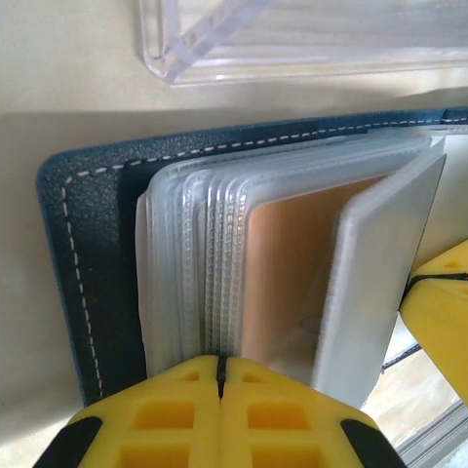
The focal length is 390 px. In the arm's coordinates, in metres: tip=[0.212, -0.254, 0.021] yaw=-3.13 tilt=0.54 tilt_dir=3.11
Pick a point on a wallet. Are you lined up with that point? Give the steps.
Wallet: at (394, 239)
Spot straight below the gripper: (202, 352)
Gap right in the image ≈ 0.041 m
Gap up in the image ≈ 0.033 m
Image right, in the arm's axes = (cos(yaw), sin(yaw)) = (cos(-3.13), sin(-3.13)) = (-1.000, -0.012)
Image up, in the arm's axes = (-sin(yaw), cos(yaw)) = (0.012, -1.000)
Move = gap right × image right + gap up × image up = 0.041 × (-1.000, -0.012) + 0.033 × (0.012, -1.000) = (-0.041, -0.033) m
New position = tip + move = (0.212, -0.254) + (-0.041, -0.033) = (0.171, -0.287) m
Distance to move = √((-0.041)² + (-0.033)²) = 0.053 m
Lined up (within 0.02 m)? 0.053 ≥ 0.02, so no
